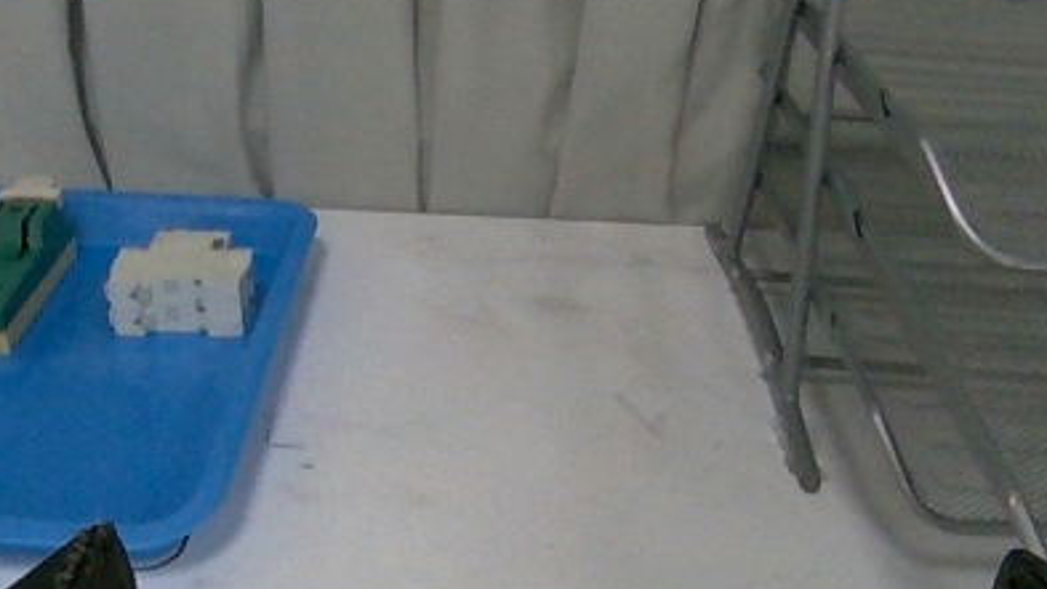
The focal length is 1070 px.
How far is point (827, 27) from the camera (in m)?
0.510
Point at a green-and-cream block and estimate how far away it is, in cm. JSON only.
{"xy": [3, 262], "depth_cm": 62.5}
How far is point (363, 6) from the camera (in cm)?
65.6
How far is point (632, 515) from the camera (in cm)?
49.4
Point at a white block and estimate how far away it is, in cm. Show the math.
Position in the image: (185, 283)
Edge pixels: (107, 283), (254, 283)
Size in pixels = 254 − 107 = 147 px
Real size ≈ 8.1 cm
Depth = focal length × real size ÷ size in pixels = 1070 × 8.1 ÷ 147 = 59.0 cm
